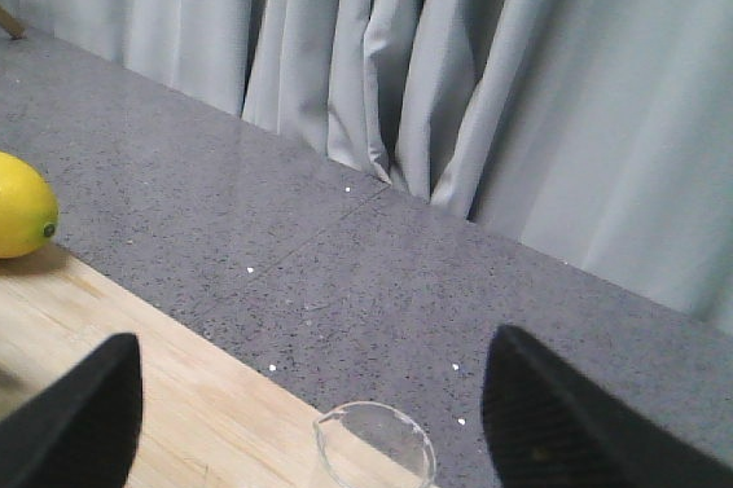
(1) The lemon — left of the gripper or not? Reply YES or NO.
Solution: YES.
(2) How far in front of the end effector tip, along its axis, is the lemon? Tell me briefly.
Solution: 25.3 cm from the fingertips.
